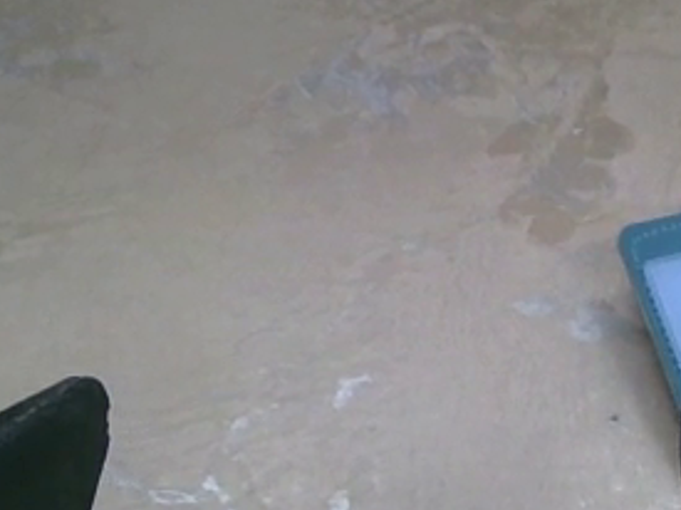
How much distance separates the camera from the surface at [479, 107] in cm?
33.0 cm
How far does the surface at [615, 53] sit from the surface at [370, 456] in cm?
17.5 cm
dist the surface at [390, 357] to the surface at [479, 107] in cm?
10.2 cm
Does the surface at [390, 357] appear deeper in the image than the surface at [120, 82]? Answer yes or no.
no
